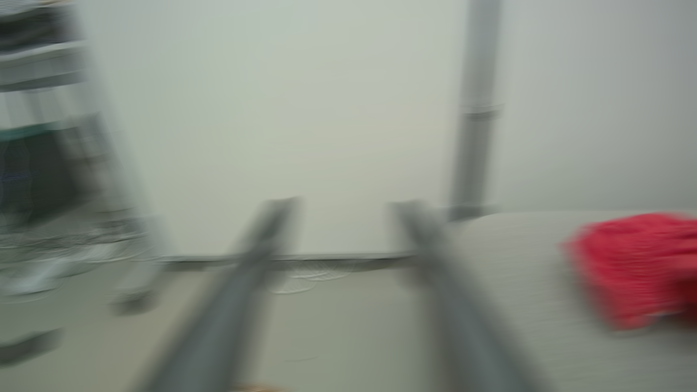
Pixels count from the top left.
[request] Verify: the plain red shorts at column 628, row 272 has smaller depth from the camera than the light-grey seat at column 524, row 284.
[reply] yes
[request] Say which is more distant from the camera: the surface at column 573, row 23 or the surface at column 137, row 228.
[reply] the surface at column 137, row 228
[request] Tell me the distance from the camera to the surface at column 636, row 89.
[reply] approximately 59.1 centimeters
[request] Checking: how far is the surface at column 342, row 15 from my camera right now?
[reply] approximately 59.0 centimeters
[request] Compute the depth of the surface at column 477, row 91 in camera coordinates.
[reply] approximately 64.8 centimeters
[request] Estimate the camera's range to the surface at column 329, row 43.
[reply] approximately 61.6 centimeters
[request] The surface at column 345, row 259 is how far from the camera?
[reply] approximately 94.8 centimeters
